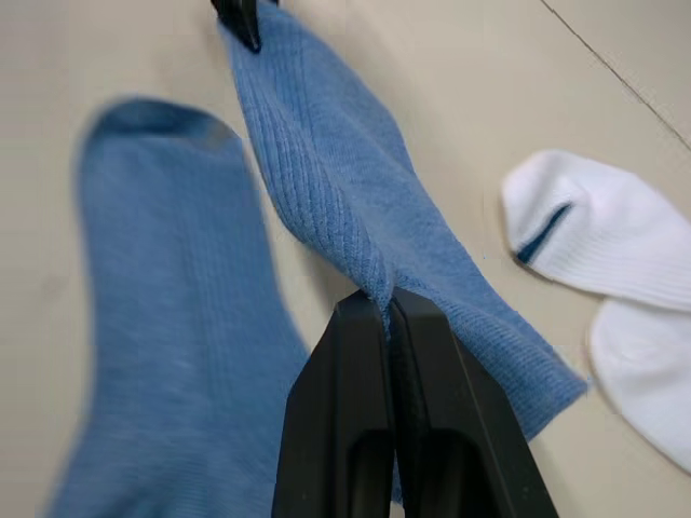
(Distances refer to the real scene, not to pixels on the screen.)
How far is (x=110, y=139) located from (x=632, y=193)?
0.261 meters

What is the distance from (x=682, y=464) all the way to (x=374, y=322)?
160 millimetres

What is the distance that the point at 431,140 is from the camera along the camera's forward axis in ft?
0.743

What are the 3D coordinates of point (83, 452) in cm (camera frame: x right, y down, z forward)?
(-8.5, 6.4, 13.7)

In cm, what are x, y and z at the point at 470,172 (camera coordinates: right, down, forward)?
(6.6, -4.4, 21.9)

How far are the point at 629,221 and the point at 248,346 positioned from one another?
190mm

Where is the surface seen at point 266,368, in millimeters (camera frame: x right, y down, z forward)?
(-28, 40, 153)

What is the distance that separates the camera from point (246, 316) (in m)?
0.162

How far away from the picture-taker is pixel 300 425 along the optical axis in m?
0.061

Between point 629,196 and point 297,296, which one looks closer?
point 297,296

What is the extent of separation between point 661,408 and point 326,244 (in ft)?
0.515

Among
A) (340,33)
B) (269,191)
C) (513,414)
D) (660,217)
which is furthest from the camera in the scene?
(340,33)

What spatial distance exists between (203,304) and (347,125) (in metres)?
0.090

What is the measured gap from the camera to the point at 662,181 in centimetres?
23.3

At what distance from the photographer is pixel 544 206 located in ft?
0.679

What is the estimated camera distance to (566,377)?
0.098 meters

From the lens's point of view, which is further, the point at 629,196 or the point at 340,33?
the point at 340,33

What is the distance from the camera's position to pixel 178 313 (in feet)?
0.517

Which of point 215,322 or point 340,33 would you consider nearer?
point 215,322

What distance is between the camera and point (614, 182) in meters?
0.218

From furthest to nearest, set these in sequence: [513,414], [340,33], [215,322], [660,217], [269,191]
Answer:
[340,33] → [660,217] → [215,322] → [269,191] → [513,414]

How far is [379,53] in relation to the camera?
0.261 meters

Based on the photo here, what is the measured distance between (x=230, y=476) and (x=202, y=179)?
123 mm
